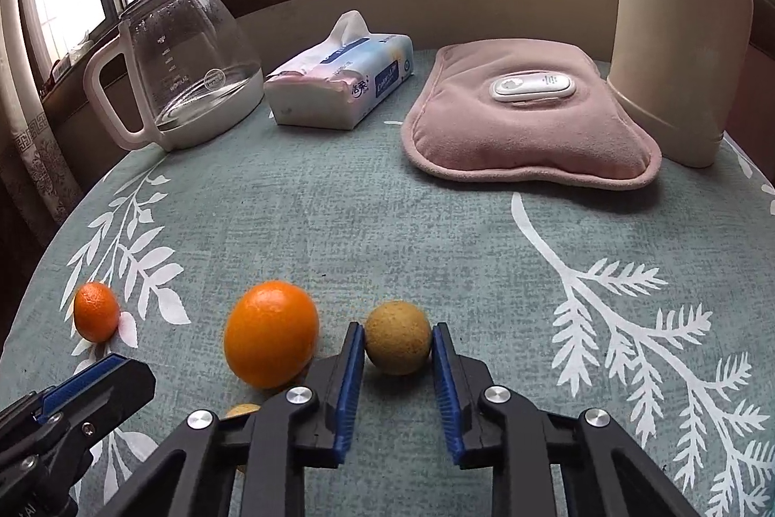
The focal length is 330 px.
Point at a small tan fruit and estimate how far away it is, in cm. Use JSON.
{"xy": [397, 338], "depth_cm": 11.3}
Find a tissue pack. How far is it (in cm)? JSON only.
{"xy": [340, 77], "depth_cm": 22.8}
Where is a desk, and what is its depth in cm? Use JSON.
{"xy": [399, 232], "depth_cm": 16.8}
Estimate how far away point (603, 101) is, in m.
0.164
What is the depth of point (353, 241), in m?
0.169
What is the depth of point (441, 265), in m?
0.152
